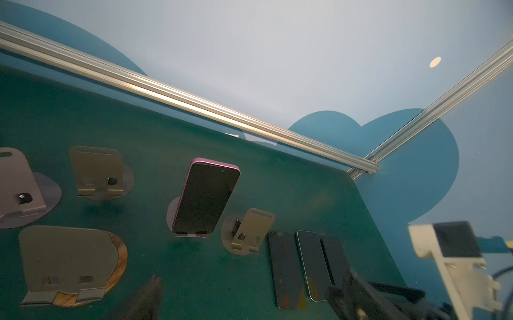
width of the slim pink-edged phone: 6.7 centimetres
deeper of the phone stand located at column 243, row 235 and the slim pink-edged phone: The phone stand
